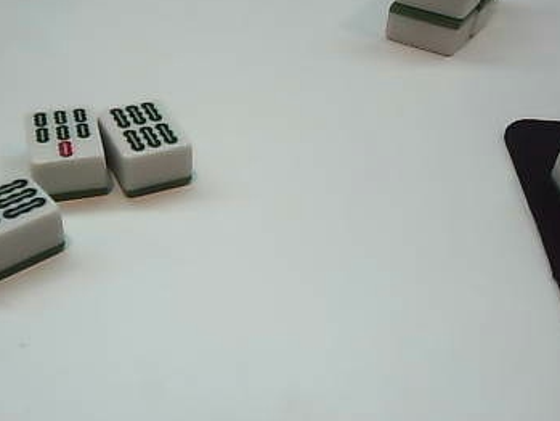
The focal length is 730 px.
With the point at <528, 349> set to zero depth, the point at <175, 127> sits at 57 millimeters.
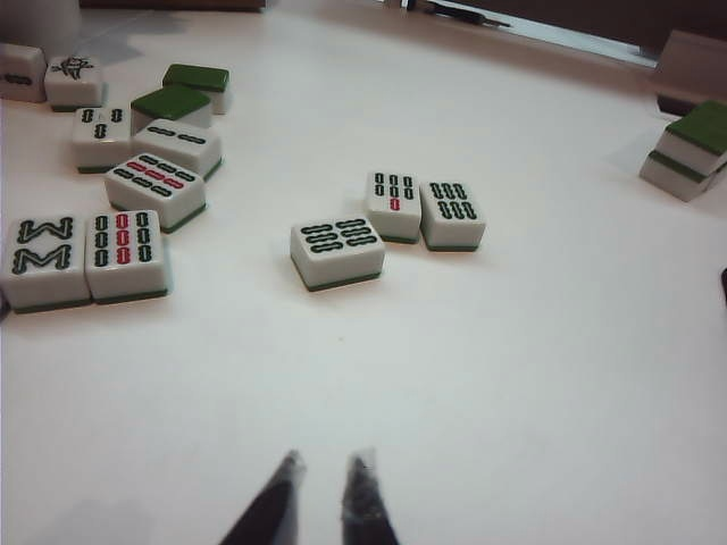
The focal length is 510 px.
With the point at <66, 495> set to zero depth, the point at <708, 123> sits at 223 millimeters.
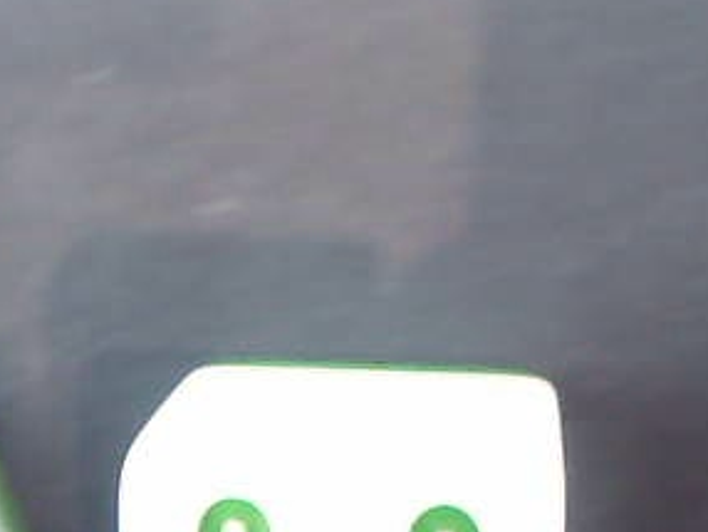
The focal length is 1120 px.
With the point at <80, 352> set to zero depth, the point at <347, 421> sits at -24 millimeters.
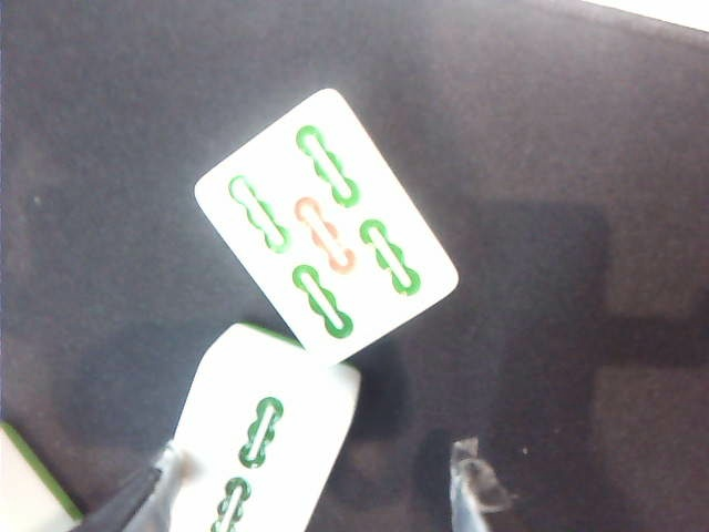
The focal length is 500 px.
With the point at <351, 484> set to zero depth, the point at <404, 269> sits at -34 millimeters.
